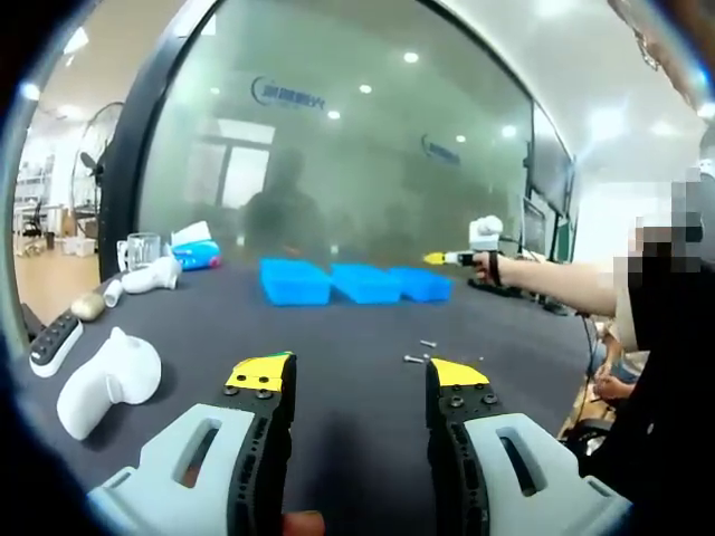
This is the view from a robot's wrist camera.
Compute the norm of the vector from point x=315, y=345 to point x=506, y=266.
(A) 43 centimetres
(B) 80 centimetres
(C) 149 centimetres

(A)

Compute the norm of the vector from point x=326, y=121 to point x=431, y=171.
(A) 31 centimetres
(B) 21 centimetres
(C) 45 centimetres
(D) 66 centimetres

(C)

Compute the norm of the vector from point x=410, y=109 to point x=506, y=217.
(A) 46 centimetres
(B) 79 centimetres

(B)

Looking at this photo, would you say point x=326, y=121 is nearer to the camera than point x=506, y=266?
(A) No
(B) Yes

(A)

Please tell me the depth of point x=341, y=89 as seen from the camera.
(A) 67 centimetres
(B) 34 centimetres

(A)

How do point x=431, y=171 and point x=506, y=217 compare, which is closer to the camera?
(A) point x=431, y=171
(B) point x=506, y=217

(A)

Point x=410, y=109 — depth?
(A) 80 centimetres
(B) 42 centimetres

(A)

